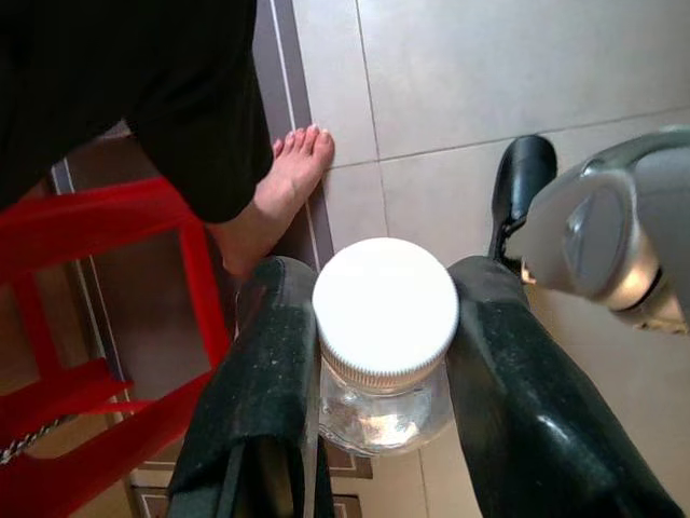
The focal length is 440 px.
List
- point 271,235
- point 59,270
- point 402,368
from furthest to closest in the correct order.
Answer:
point 59,270, point 271,235, point 402,368

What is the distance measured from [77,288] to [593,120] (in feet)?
2.797

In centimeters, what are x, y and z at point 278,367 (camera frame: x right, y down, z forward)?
(-1.0, 1.5, 6.2)

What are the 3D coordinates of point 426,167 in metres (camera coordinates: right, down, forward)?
(0.108, -0.128, 0.626)

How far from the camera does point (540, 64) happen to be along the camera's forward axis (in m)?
0.568

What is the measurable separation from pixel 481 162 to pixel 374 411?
1.850ft

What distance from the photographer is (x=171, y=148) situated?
0.324 metres

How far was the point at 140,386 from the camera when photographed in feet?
2.604

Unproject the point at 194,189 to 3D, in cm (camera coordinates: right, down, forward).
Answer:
(-13.8, -6.1, 39.0)

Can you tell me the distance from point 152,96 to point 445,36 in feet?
1.514

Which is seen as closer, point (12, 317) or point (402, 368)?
point (402, 368)

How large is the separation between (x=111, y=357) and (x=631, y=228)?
83.6 centimetres

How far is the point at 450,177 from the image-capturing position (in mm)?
621

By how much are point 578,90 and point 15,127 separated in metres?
0.600

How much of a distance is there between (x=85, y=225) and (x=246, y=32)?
0.848ft

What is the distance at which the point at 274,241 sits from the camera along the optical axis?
0.602 metres

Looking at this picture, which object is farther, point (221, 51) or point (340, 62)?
point (340, 62)

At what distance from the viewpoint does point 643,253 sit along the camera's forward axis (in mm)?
214

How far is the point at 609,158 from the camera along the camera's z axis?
0.800 feet

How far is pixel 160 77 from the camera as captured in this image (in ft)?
0.767

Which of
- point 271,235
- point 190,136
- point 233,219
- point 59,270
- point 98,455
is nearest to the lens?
point 190,136

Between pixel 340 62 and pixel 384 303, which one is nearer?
pixel 384 303

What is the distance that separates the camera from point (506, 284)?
80mm
